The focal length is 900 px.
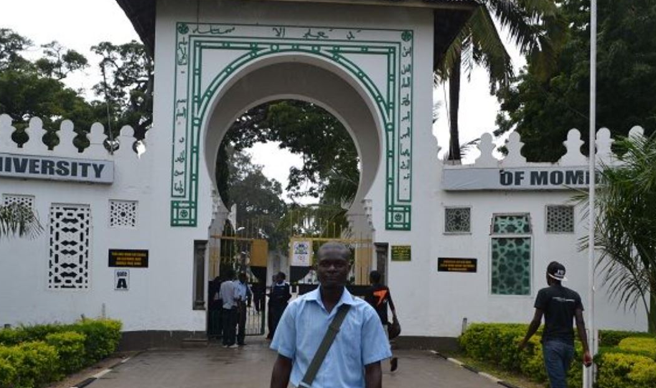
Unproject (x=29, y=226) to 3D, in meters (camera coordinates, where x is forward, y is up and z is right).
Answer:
(16.89, -0.62, -5.64)

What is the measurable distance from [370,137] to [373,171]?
841 mm

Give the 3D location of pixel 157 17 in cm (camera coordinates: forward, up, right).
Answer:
(1882, 368, -357)

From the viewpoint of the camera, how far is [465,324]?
18.4 metres

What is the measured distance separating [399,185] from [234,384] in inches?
283

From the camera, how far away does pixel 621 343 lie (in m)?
12.8

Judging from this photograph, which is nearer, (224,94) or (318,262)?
(318,262)

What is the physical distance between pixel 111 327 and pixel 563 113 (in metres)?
15.5

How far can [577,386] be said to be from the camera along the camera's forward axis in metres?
11.8

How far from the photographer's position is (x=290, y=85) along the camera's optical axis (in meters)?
21.7

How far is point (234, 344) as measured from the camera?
18487 mm

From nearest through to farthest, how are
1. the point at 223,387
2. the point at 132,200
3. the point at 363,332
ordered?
the point at 363,332 < the point at 223,387 < the point at 132,200

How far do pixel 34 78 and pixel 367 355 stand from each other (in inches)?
1289

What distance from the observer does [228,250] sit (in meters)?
19.9

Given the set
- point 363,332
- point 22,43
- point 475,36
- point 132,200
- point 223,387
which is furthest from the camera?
point 22,43

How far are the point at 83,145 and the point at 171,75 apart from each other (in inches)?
764

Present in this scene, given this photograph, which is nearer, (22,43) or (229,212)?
(229,212)

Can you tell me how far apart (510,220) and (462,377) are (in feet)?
16.2

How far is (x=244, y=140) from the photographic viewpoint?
3501 centimetres

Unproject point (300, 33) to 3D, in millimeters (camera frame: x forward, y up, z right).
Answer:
(19144, 3398, -574)

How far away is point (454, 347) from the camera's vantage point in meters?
18.5

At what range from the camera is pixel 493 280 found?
1839 centimetres
